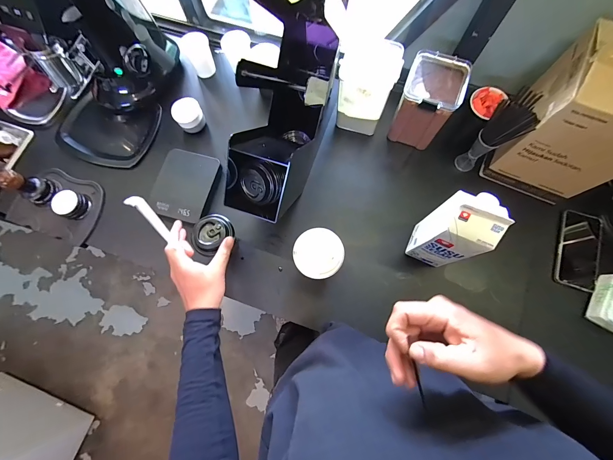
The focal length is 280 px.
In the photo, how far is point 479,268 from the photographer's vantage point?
23.17 inches

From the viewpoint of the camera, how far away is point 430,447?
0.790ft

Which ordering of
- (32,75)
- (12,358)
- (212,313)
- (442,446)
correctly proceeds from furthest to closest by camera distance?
(12,358) → (32,75) → (212,313) → (442,446)

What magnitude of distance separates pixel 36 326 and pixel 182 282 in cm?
173.9

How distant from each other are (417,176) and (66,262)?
1916 mm

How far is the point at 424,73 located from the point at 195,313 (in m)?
0.59

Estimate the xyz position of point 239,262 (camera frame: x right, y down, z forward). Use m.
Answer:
(-0.148, 0.072, 0.615)

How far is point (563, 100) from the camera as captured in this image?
42.5cm

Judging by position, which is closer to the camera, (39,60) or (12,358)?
(39,60)

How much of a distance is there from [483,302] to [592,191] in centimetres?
33.7

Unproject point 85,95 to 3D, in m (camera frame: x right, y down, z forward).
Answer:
(-0.572, -0.349, 0.721)

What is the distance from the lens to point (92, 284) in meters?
1.57

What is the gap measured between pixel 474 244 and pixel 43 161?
96.7 centimetres

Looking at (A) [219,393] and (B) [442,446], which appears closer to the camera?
(B) [442,446]

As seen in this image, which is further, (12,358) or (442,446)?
(12,358)

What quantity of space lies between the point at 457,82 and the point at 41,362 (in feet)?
7.09

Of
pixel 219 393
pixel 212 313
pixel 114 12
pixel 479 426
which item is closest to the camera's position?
pixel 479 426

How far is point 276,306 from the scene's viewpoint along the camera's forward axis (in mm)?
583

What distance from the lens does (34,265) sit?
1621 mm

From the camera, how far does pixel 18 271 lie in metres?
1.62

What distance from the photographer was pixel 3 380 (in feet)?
4.46

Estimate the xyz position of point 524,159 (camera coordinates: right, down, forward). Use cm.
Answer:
(41.8, -13.5, 53.3)

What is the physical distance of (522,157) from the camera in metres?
0.53
